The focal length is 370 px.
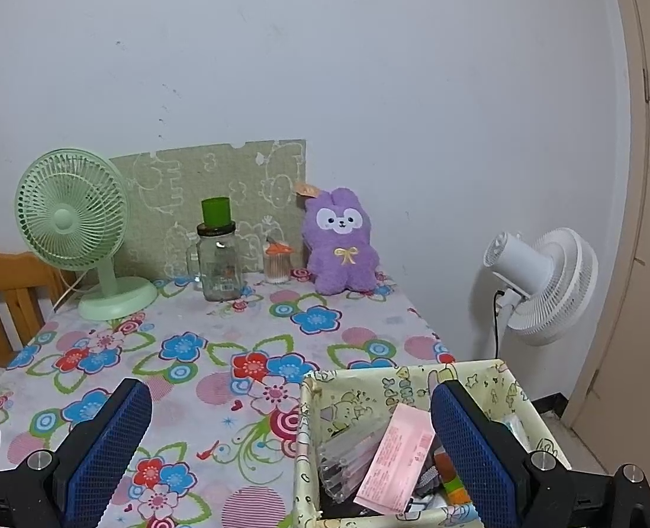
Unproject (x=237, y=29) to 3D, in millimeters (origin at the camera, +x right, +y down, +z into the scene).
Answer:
(-168, -488, 626)

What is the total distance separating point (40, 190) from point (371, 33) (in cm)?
71.4

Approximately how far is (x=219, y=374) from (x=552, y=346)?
115.7 centimetres

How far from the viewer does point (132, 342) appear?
52.6 cm

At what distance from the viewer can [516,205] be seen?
2.879 feet

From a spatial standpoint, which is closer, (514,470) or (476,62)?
(514,470)

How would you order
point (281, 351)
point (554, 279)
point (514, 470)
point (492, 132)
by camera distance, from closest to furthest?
point (514, 470) → point (281, 351) → point (554, 279) → point (492, 132)

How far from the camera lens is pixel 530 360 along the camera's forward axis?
3.596ft

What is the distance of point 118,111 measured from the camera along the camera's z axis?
635 mm

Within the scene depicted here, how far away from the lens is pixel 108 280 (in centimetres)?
63.1

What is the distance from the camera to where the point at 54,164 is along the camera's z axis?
0.447 metres

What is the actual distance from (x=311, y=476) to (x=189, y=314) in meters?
0.476

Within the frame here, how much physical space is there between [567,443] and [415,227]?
1.122 metres

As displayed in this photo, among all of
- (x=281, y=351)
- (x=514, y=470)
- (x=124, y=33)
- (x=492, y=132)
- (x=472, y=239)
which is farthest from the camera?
(x=472, y=239)

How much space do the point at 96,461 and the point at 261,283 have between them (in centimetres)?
68.6

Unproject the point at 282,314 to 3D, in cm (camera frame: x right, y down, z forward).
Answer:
(-7.4, 8.7, 62.7)

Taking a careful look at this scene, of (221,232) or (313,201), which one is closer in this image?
(221,232)

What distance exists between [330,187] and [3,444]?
75.9 cm

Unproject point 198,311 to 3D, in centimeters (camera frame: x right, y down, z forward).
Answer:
(-23.0, 8.6, 63.3)

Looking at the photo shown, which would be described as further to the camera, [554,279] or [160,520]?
[554,279]

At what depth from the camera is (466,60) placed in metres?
0.725

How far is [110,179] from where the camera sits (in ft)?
1.635

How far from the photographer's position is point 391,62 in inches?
27.76
